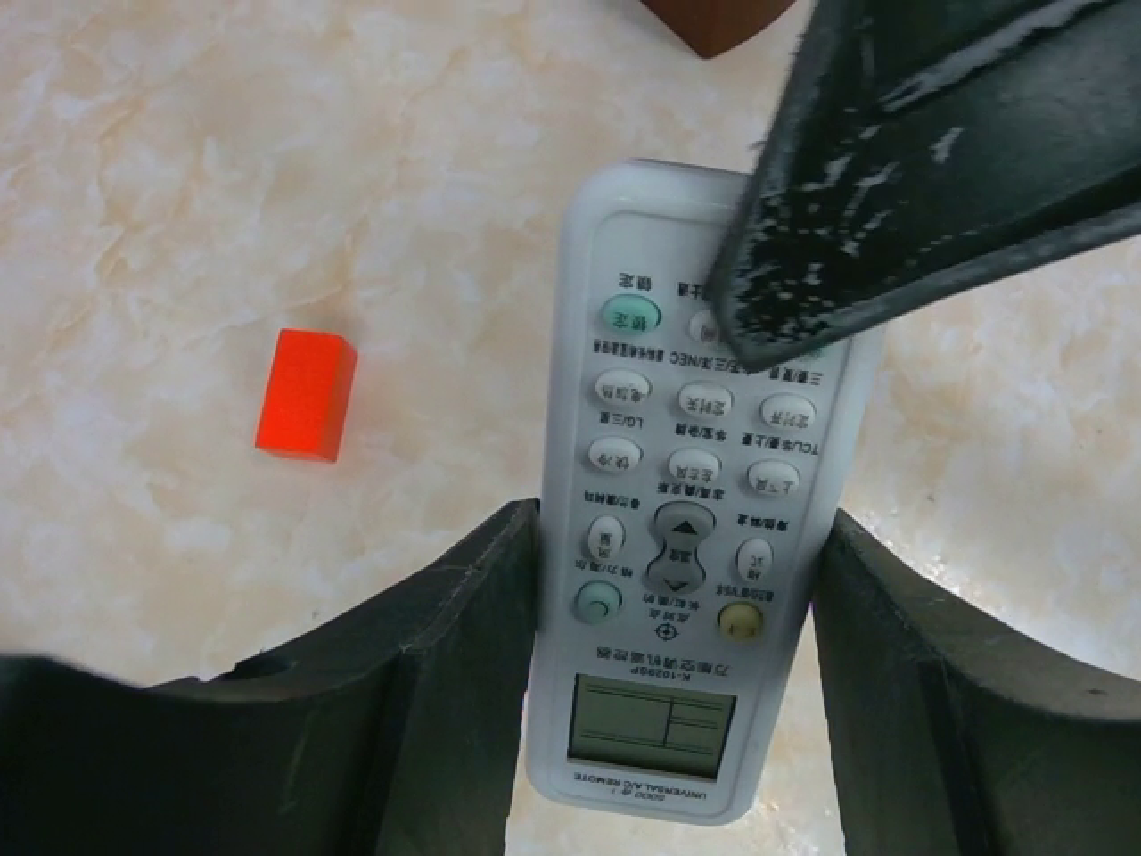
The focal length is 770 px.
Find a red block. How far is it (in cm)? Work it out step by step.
Location: (305, 405)
Endpoints: (294, 457), (319, 332)
Size in the image = √((319 - 294)² + (457 - 332)²) = 127 px
Real size ≈ 5.2 cm
Distance from the camera = focal length × real size / size in the image = 770 × 5.2 / 127 = 31.5 cm
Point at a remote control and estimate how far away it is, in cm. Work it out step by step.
Location: (699, 450)
Endpoints: (543, 482), (835, 505)
Size in the image = √((835 - 543)² + (505 - 482)²) = 293 px
Real size ≈ 4.7 cm
Distance from the camera = focal length × real size / size in the image = 770 × 4.7 / 293 = 12.4 cm
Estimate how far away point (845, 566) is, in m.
0.12
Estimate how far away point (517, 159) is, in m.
0.37
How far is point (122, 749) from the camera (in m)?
0.04
